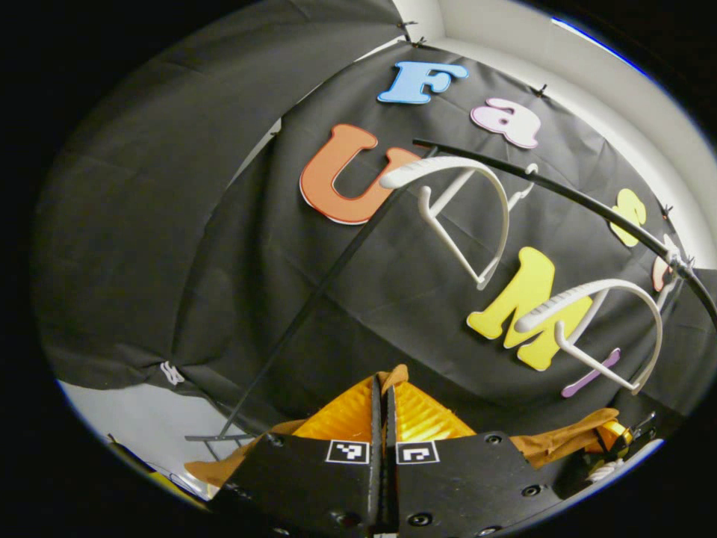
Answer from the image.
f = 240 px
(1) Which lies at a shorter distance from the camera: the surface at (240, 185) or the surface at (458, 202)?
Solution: surface at (458, 202)
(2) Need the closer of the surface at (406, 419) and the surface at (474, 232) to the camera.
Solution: surface at (406, 419)
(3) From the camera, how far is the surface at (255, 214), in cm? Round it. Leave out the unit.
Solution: 63
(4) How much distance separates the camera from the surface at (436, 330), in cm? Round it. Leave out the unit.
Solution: 55
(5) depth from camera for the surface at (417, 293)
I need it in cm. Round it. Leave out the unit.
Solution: 55
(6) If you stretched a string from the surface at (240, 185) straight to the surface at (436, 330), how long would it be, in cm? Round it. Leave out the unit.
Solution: 72
